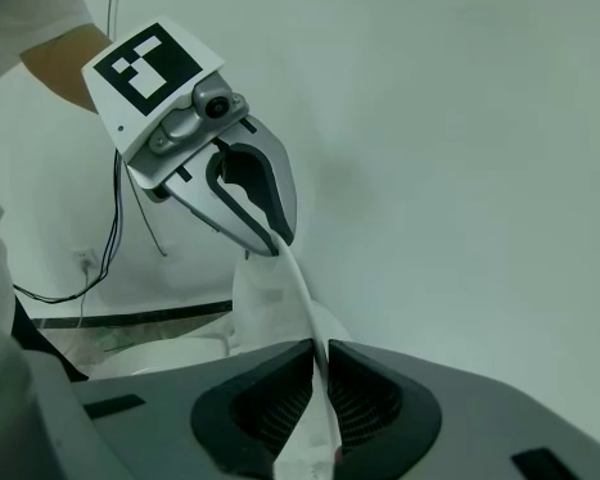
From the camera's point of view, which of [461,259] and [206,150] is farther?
[461,259]

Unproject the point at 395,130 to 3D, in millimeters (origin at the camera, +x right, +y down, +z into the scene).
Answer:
(239, -289, 431)

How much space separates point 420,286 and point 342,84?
651mm

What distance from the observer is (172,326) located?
81.1 cm

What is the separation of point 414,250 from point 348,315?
35.4cm

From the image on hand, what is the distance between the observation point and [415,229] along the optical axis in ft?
1.329

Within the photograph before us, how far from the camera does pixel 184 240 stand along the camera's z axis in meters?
0.660

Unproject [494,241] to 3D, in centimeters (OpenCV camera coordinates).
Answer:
(34.3, 0.0, 24.8)

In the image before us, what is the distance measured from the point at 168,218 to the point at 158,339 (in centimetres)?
58.5

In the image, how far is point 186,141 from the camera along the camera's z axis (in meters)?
0.117

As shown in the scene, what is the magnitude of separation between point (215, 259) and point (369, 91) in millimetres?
806

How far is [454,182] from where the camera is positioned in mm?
312

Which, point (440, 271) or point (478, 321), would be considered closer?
point (478, 321)

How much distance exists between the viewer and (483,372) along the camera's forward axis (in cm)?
23.8

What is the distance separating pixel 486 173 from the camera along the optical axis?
25.2cm

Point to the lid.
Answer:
[283,309]

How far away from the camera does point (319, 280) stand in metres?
0.819

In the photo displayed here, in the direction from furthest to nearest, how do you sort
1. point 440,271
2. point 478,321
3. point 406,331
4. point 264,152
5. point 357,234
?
point 357,234 > point 406,331 > point 440,271 > point 478,321 > point 264,152
